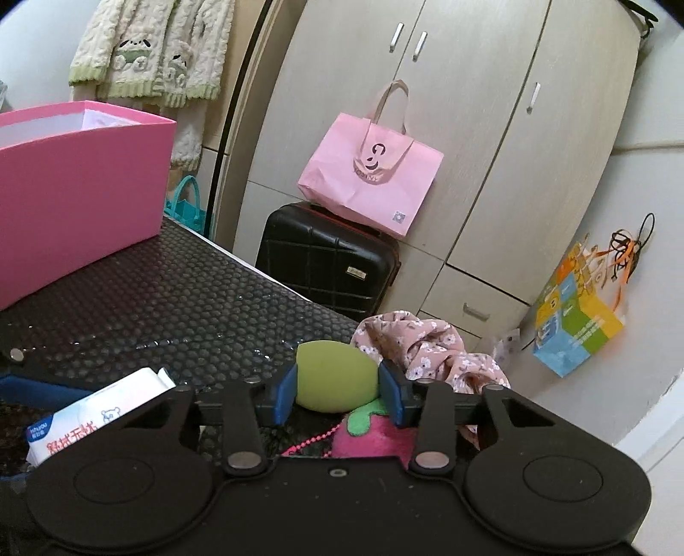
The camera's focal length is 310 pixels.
Q: Distance of the pink strawberry plush @ (368,436) relative to the pink floral cloth @ (432,351) (inches)? Digits only.
A: 2.0
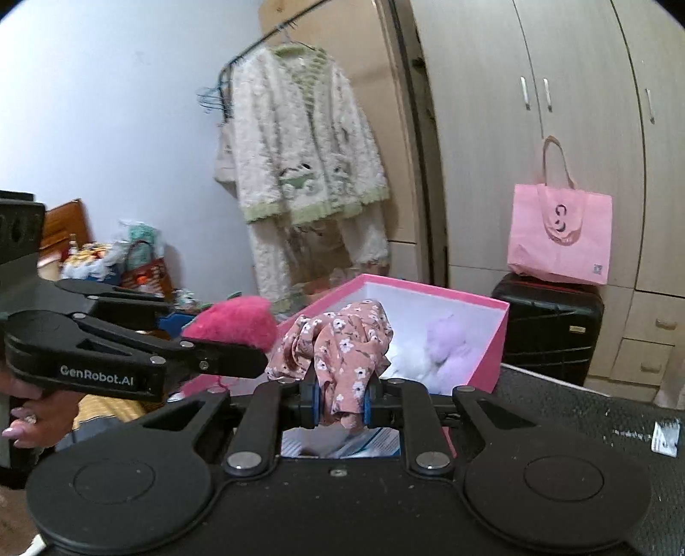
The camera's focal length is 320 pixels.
Q: Distance of the pink floral cloth @ (343,342) relative to the pink box @ (492,338) (inches)? Digits only.
A: 7.9
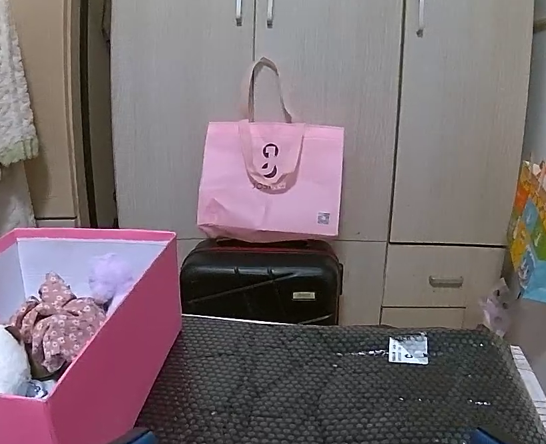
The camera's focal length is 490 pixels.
Q: Distance of the spot at (223,78) relative to the suitcase @ (261,284) (inches)? Digits only.
A: 19.9
